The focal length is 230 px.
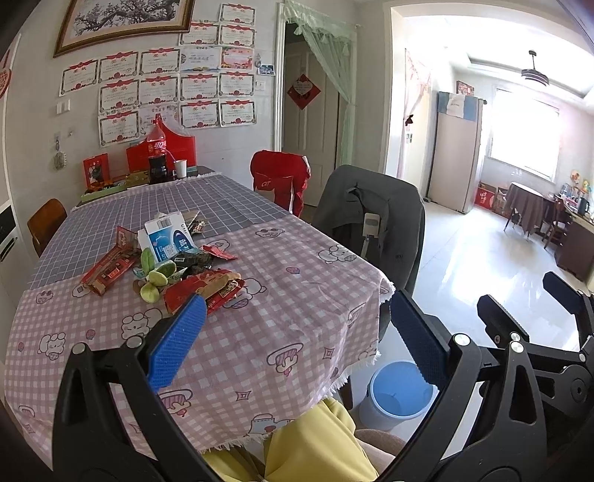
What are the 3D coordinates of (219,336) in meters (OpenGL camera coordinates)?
(-0.108, -0.146, -0.274)

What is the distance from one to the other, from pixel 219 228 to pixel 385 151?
1.944 m

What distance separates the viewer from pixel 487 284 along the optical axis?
1.376 metres

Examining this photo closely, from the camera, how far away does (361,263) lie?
441 mm

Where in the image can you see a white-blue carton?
(162, 256)

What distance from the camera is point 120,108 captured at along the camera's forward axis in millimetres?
907

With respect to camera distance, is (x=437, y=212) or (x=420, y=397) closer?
(x=420, y=397)

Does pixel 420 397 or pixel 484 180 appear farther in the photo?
pixel 484 180

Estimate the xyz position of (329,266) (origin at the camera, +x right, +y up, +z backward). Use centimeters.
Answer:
(6.0, -7.1, -43.4)

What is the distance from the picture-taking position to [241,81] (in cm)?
132.9

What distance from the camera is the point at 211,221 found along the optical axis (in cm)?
59.6

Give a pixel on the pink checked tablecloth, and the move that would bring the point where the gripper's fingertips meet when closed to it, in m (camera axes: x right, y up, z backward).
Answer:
(259, 333), offset (-0.052, -0.108, -0.154)

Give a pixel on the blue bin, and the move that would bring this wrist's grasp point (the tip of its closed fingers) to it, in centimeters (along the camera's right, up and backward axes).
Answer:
[399,393], offset (41.8, -64.4, -56.4)

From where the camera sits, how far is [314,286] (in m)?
0.382

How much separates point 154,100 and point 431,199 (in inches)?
144.45

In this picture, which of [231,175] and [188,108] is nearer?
[188,108]

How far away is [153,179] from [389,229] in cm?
112.5

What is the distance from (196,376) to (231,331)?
8.5 cm

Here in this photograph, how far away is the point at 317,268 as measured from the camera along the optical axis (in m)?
0.425

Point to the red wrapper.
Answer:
(193, 287)

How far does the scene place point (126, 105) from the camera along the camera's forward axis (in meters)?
0.923
